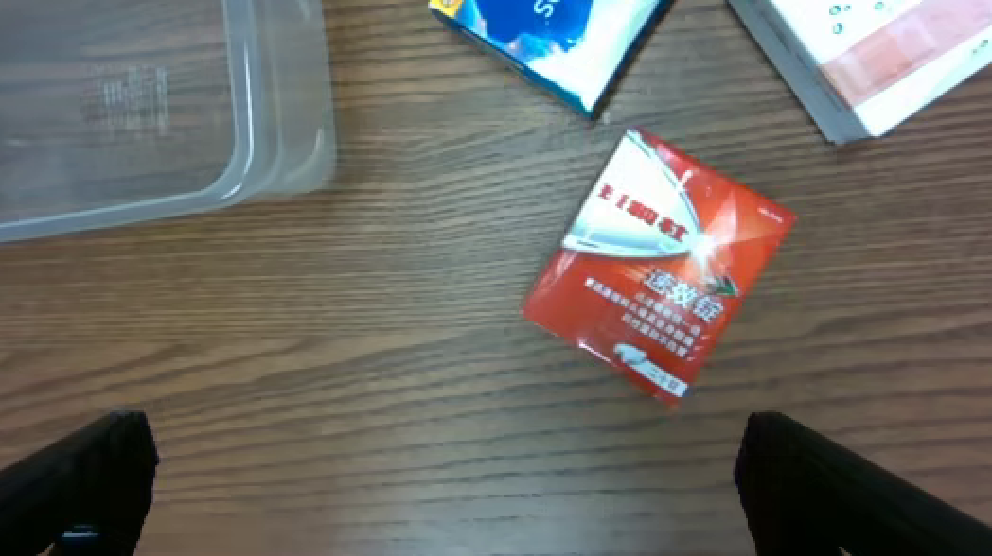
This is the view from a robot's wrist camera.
(1) I need the width of the red box.
Solution: 6.8 cm
